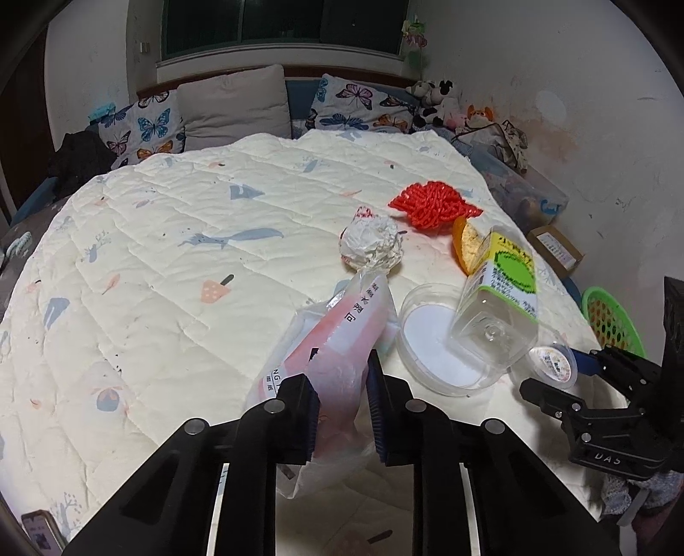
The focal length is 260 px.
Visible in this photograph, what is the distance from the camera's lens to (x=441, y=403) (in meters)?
0.159

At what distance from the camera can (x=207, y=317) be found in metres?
0.181

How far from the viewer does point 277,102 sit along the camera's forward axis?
43.23 inches

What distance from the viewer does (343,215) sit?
28.1 cm

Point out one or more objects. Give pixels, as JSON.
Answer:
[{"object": "clear round tub", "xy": [432, 342]}]

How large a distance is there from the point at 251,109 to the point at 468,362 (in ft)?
4.711

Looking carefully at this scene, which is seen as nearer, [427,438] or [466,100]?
[427,438]

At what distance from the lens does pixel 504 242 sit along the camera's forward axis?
0.635 feet

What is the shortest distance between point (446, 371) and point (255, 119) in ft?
4.652

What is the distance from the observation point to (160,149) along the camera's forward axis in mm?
1003

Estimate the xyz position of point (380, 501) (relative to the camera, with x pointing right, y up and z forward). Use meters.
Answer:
(0.023, -0.122, 0.115)

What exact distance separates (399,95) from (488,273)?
5.522 feet

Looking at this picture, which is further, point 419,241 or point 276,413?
point 419,241

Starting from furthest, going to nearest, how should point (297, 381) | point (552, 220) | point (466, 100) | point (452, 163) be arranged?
point (466, 100)
point (552, 220)
point (452, 163)
point (297, 381)

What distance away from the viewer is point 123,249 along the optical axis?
0.218 metres

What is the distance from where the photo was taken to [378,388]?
0.090 m

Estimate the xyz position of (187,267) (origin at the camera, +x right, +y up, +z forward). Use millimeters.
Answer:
(-140, 22, 211)

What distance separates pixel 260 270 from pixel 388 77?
1.942 m
